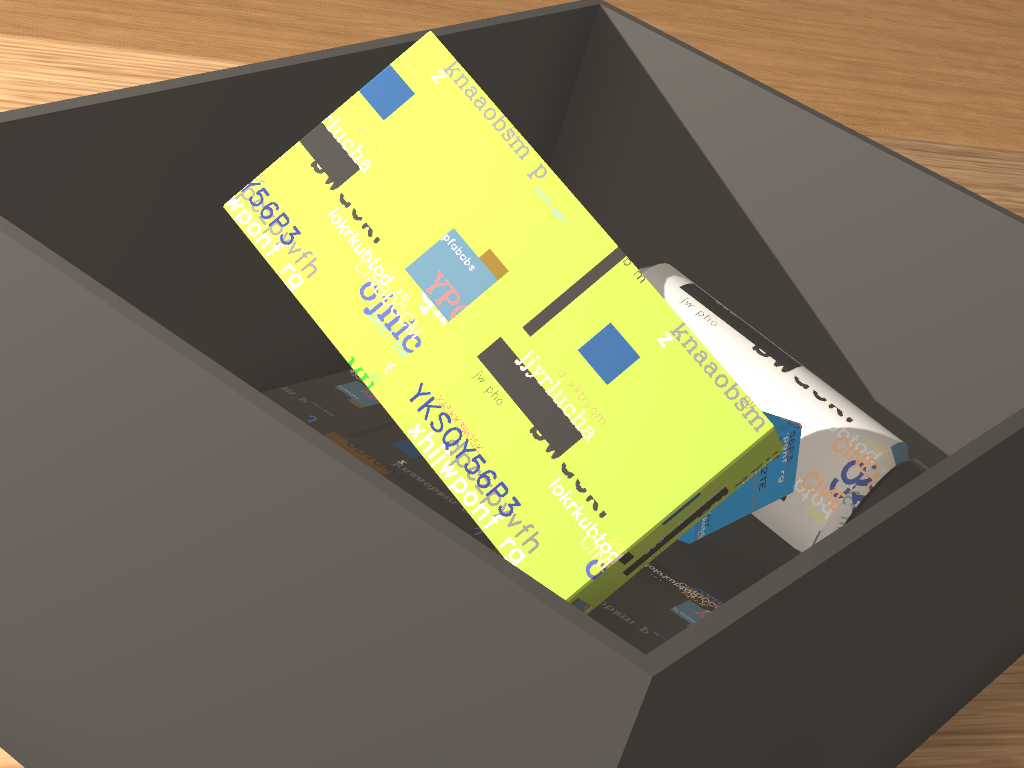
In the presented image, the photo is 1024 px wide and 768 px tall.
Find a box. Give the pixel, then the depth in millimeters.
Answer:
(503, 328), 676 millimeters

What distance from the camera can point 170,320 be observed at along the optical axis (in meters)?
0.79

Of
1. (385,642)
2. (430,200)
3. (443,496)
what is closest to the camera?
(385,642)

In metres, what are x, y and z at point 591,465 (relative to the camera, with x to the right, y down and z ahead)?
(0.025, 0.026, 0.661)

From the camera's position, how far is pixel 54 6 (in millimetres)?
3002

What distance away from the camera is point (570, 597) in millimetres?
654

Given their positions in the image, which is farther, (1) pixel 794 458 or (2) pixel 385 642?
(1) pixel 794 458

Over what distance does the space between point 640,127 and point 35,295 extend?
39.7 cm

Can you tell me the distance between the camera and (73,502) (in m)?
0.61

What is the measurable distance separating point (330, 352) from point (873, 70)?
119.73 inches

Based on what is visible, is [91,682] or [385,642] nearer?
[385,642]

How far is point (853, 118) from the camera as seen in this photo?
139.25 inches

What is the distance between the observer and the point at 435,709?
54.8 centimetres

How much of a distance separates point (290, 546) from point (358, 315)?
0.459 ft

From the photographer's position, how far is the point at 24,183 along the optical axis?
68.7 cm

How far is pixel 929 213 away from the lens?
862 mm

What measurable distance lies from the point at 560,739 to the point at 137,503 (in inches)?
5.95

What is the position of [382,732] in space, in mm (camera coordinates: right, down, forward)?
(-35, 94, 562)
